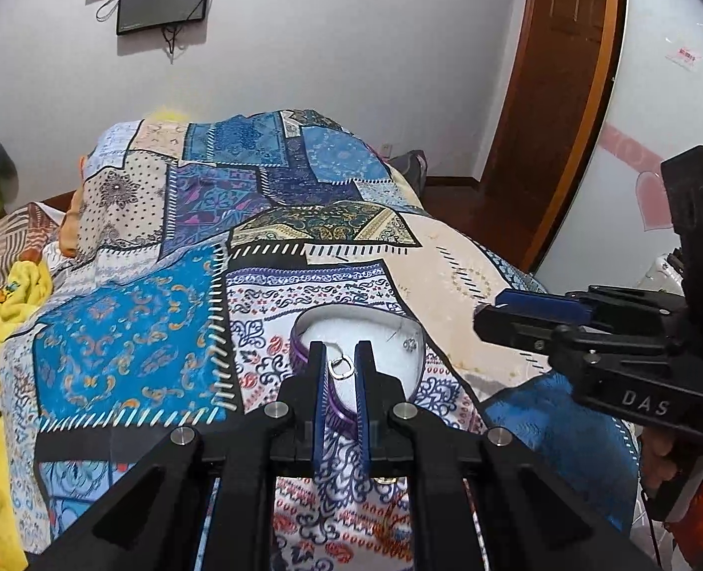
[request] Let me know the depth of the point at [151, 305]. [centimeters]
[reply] Approximately 24.3 cm.
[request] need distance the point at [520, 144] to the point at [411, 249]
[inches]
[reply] Approximately 72.5 in.
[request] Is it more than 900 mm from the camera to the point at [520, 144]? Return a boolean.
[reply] True
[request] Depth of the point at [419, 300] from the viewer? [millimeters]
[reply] Approximately 315 mm.
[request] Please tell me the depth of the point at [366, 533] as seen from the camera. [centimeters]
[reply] Approximately 14.0 cm.
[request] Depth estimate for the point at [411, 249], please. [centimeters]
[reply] Approximately 38.6 cm.
